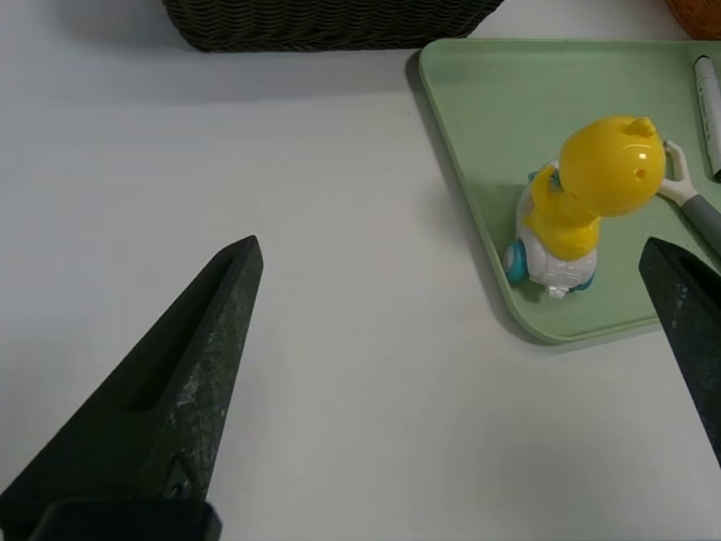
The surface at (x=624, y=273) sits 34.4 cm from the camera.
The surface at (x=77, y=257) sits 29.7 cm from the camera.
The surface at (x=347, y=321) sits 30.2 cm from the camera.
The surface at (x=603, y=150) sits 24.3 cm from the camera.
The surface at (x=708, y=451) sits 29.5 cm from the camera.
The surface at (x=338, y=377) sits 28.6 cm from the camera.
